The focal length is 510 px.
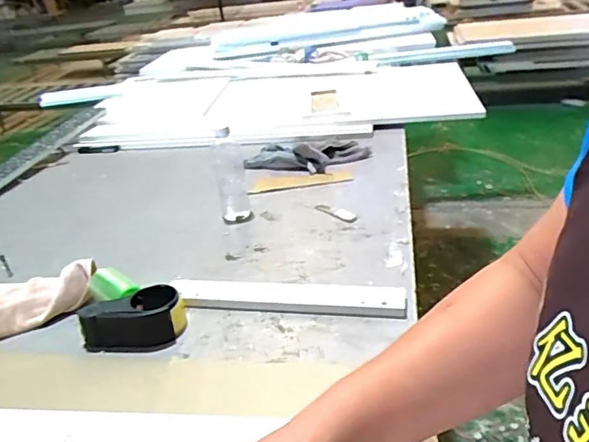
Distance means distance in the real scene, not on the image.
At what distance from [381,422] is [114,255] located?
0.718m

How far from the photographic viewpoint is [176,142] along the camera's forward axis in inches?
55.44

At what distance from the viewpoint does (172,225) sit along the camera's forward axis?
3.386 ft

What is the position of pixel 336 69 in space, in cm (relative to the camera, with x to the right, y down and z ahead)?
(14.6, -52.5, 177.6)

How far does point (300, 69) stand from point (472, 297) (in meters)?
1.553

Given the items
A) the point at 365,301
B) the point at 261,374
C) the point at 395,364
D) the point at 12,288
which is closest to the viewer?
the point at 395,364

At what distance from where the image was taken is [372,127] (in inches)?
54.59

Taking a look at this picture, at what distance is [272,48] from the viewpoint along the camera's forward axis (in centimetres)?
194.4

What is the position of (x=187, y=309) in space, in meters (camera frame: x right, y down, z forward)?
(-0.170, 0.141, 0.803)

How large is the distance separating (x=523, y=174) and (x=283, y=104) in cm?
134.0

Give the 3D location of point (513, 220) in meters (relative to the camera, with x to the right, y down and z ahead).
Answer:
(0.903, -0.001, 2.163)

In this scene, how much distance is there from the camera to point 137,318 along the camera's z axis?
2.392 ft

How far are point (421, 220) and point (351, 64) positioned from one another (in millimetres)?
792

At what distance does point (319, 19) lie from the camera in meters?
2.742

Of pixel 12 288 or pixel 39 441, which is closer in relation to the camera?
pixel 39 441

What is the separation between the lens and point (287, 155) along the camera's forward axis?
1232mm

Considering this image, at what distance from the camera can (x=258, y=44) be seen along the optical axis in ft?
6.442

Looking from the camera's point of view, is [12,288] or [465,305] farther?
[12,288]

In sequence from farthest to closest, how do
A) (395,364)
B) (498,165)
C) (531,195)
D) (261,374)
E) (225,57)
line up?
(498,165)
(531,195)
(225,57)
(261,374)
(395,364)

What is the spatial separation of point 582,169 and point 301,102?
1.622 meters

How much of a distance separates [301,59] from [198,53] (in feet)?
1.466

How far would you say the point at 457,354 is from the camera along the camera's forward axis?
0.336m
